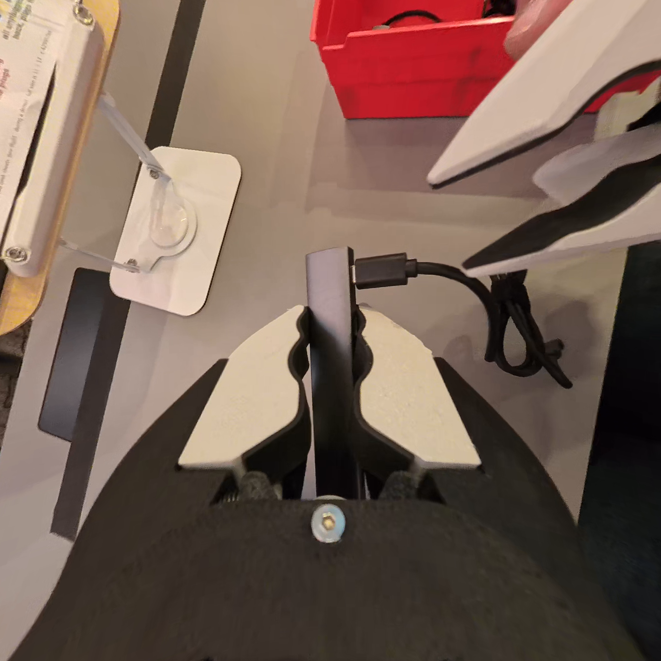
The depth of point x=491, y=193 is thirty centimetres.
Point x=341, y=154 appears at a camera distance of thirty-four centimetres.
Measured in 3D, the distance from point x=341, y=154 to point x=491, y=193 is eighteen centimetres.
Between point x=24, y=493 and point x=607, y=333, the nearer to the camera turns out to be point x=607, y=333.
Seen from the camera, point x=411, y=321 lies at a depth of thirty-one centimetres.
